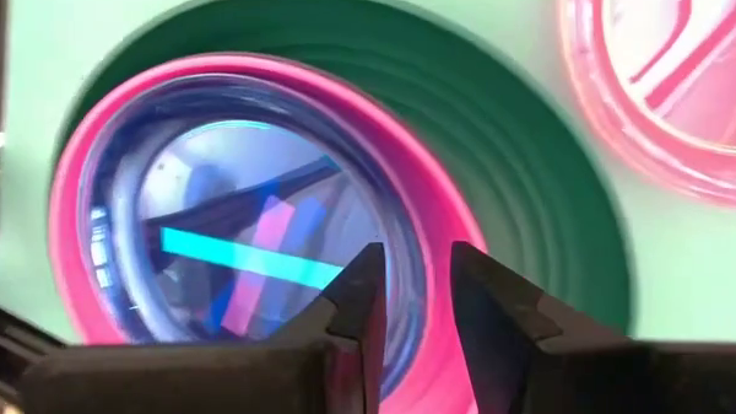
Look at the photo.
Question: I need to know which of the spot at (599, 267) and the spot at (315, 281) is farther from the camera.
Answer: the spot at (315, 281)

Question: Camera distance of the hot pink plate at pixel (76, 192)? Round it. Spell it out.
Answer: nineteen centimetres

Question: Find the real distance, not the image one, between the hot pink plate at pixel (76, 192) and the spot at (315, 281). Round it. Spell it out.
Answer: twelve centimetres

Question: Say how far the spot at (285, 130) is from the spot at (599, 267). Round it. Spell it out.
Answer: fourteen centimetres

Question: Check whether the distance from the camera to the spot at (523, 112) is below 30 centimetres. (yes/no)
Answer: yes

Question: Which has the larger distance to the camera, the spot at (600, 369) or the spot at (285, 130)?
Answer: the spot at (285, 130)

Question: In terms of distance to the camera, which is greater: the spot at (325, 231) or the spot at (521, 392)?
Answer: the spot at (325, 231)

Question: dist the spot at (523, 112) to the spot at (521, 392)? Round it. Spell it out.
Answer: eleven centimetres

